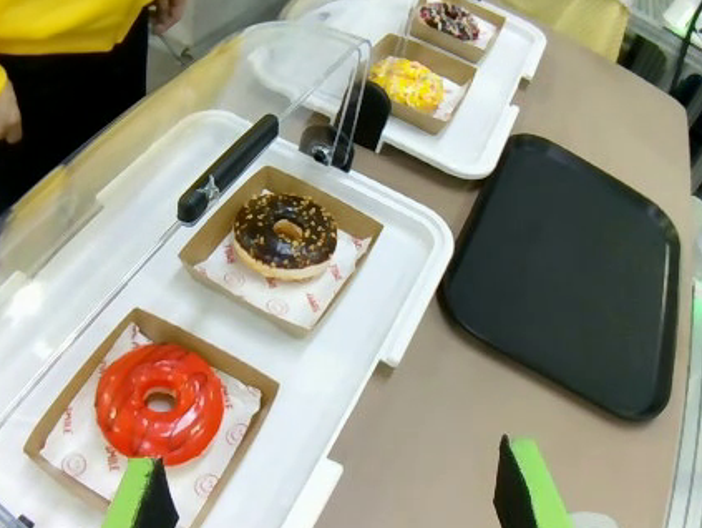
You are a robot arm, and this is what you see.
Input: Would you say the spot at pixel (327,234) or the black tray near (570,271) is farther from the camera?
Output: The black tray near (570,271).
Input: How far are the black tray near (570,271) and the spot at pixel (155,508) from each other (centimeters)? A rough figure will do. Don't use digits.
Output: Fifty-eight centimetres.
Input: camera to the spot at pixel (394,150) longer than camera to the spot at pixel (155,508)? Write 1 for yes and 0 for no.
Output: 1
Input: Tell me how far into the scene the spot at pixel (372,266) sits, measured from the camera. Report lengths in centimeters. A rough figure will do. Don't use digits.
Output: Fifty-six centimetres.
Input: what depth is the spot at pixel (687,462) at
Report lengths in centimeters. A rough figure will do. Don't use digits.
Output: Sixty-six centimetres.
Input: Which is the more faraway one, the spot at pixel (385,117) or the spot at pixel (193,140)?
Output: The spot at pixel (385,117).
